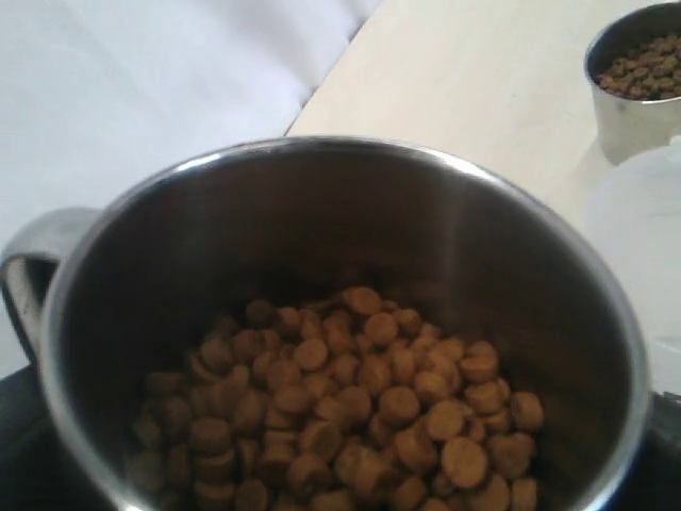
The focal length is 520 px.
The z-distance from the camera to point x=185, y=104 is 0.475 metres.
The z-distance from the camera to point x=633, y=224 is 0.193 metres.
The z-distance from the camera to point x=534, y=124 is 0.412 metres.
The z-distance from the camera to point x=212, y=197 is 0.105 metres.
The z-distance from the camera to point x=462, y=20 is 0.515 metres.
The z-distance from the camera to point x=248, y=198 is 0.109 metres.
